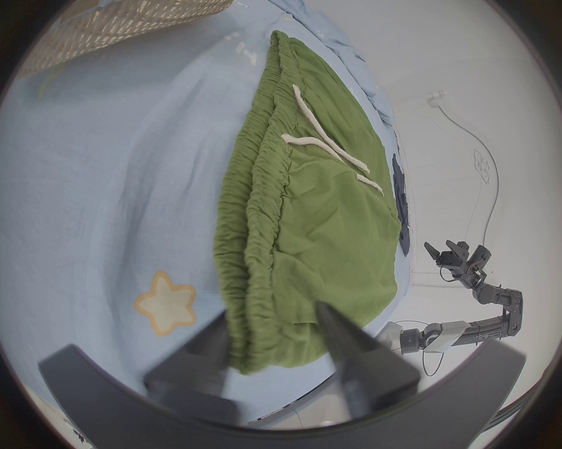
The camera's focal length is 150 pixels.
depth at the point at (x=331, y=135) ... 16.3 cm
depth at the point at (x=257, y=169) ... 9.8 cm
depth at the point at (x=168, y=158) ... 7.1 cm
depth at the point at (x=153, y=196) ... 6.6 cm
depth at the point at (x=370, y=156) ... 26.4 cm
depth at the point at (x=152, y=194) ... 6.6 cm
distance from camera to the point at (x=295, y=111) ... 12.7 cm
